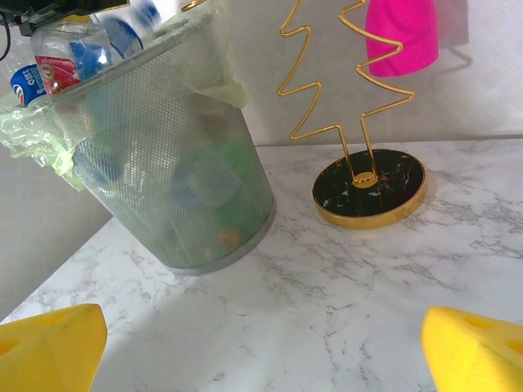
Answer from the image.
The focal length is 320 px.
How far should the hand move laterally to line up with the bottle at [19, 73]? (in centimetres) Left 21.8 centimeters
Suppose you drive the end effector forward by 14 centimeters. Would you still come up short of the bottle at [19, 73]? Yes
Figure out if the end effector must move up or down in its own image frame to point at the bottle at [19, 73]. Up
